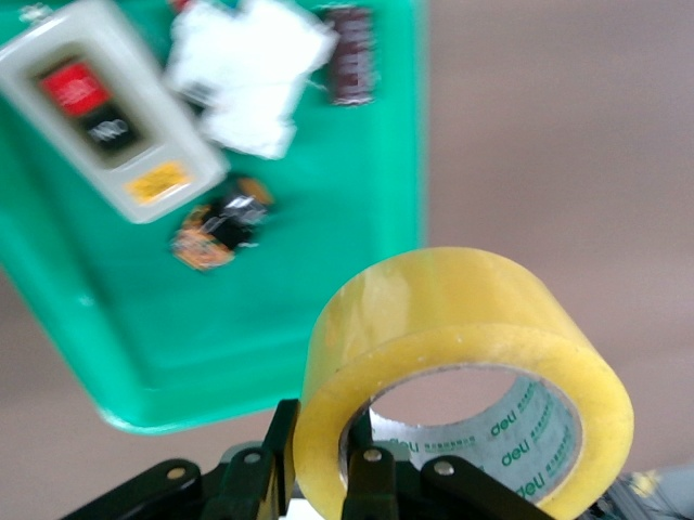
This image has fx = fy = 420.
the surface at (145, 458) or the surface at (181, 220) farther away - the surface at (145, 458)
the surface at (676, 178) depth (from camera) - 36.1 cm
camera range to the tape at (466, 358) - 11.5 cm
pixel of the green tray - (325, 163)
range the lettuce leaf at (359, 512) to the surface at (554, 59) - not in the image
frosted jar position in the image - frosted jar not visible
